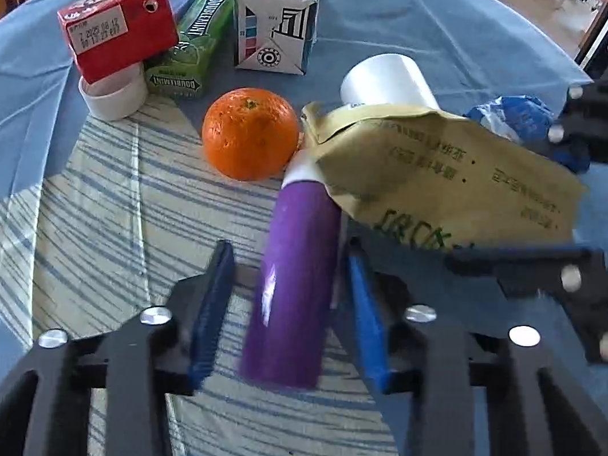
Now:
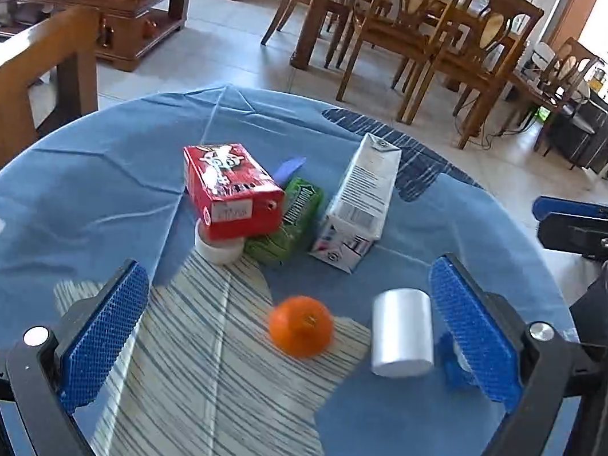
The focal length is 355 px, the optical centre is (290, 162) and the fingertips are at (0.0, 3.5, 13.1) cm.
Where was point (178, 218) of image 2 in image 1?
[68, 92]
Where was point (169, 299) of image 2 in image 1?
[66, 186]
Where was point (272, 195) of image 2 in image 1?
out of view
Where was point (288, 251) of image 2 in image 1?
[202, 66]
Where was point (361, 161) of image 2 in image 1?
out of view
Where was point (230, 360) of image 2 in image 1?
[157, 239]
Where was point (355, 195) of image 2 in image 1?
out of view
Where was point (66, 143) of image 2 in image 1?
out of view
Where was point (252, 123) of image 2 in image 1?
out of view
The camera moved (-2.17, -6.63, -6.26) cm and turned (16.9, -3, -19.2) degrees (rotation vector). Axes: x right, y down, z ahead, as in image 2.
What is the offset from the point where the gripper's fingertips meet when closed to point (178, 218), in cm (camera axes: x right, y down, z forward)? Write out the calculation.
Match in image 1: (68, 92)
Lens distortion: too large to triangulate
Depth by eye ≈ 24.3 cm
Right of the camera ≈ -8.0 cm
Down from the camera ≈ 4.0 cm
From the fingertips = (right, down, depth) - fingertips = (-8.0, 4.0, 24.3) - (0.0, 3.5, 13.1) = (-8.0, 0.5, 11.2) cm
Would the fingertips close on that exact spot? no
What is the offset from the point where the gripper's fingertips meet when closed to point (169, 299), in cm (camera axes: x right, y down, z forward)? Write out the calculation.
Match in image 1: (66, 186)
Lens distortion: too large to triangulate
Depth by eye ≈ 19.7 cm
Right of the camera ≈ -7.4 cm
Down from the camera ≈ 8.4 cm
From the fingertips = (right, down, depth) - fingertips = (-7.4, 8.4, 19.7) - (0.0, 3.5, 13.1) = (-7.4, 4.9, 6.6) cm
Would the fingertips close on that exact spot? no
